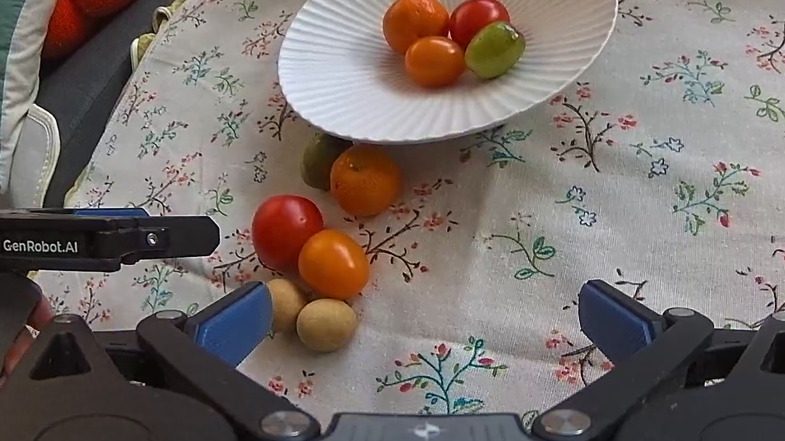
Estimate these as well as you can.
If the green fruit near x=493, y=50 stays put and the orange tomato near x=334, y=269 is nudged so they touch, which way is the orange tomato near x=334, y=269 nudged, left or right, as the camera sees it?
(a) left
(b) right

b

From the camera's view, would pushing the green fruit near x=493, y=50 on its left side make it slide toward the orange tomato near x=334, y=269?
(a) no
(b) yes

a

Treating the picture as a map oriented with north at the top, which is further south: the orange tomato near x=334, y=269 or the green fruit near x=493, y=50?
(a) the orange tomato
(b) the green fruit

a

